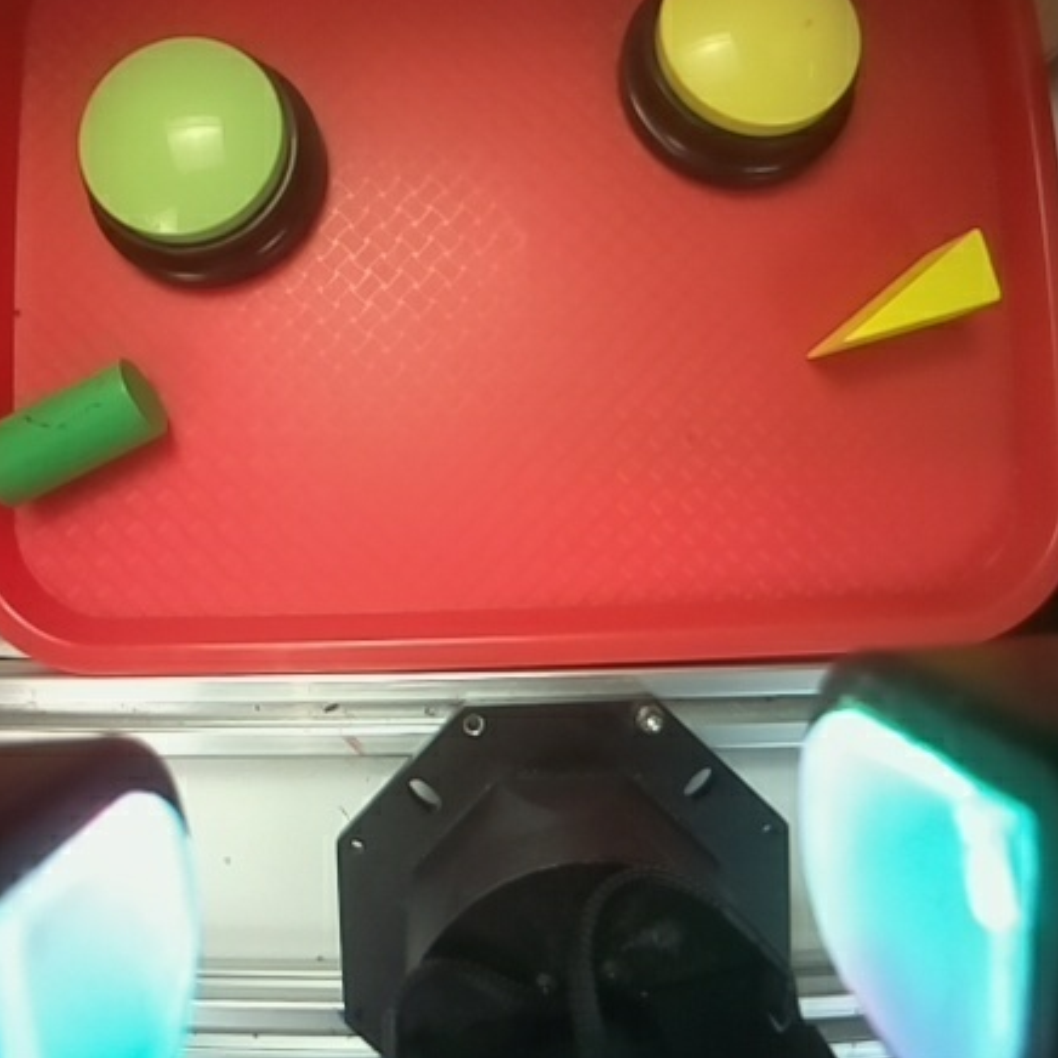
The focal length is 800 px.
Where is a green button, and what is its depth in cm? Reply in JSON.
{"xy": [192, 151], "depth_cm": 26.3}
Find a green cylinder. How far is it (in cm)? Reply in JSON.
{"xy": [66, 433], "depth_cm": 26.2}
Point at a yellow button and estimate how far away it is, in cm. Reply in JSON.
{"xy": [751, 49], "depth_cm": 26.1}
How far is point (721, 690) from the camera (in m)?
0.291
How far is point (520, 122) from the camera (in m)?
0.300
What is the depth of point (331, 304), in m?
0.297
